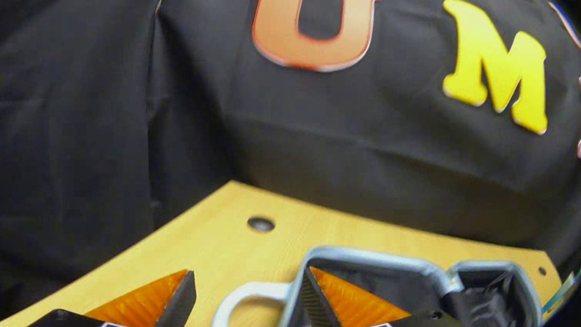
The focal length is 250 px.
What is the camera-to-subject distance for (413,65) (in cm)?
39.6

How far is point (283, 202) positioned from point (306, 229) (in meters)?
0.094

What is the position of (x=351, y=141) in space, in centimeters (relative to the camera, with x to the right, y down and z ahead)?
(12.1, -4.8, 47.0)

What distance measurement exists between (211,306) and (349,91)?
1.480ft

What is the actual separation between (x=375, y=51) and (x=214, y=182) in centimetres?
48.8

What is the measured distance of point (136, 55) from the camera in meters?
0.417

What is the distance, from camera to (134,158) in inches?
18.80

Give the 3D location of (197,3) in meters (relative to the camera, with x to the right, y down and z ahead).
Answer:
(-0.198, -0.427, 0.419)

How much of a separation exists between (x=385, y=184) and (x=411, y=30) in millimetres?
364

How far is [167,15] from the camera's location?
17.10 inches

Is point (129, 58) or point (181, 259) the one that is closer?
point (181, 259)

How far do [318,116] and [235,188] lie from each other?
23.8 centimetres

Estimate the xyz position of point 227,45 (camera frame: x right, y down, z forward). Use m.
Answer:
(-0.128, -0.292, 0.460)

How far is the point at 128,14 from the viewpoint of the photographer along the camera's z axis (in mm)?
363

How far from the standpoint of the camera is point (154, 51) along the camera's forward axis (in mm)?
451

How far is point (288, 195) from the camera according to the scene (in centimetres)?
54.2

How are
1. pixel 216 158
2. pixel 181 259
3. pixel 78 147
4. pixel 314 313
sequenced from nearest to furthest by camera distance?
pixel 314 313, pixel 181 259, pixel 78 147, pixel 216 158

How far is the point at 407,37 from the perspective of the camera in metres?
0.381

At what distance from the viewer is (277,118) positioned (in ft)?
1.608

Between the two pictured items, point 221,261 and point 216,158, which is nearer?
point 221,261

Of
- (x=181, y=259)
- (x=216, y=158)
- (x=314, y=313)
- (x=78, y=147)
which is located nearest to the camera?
(x=314, y=313)

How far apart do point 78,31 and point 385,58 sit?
0.635 m
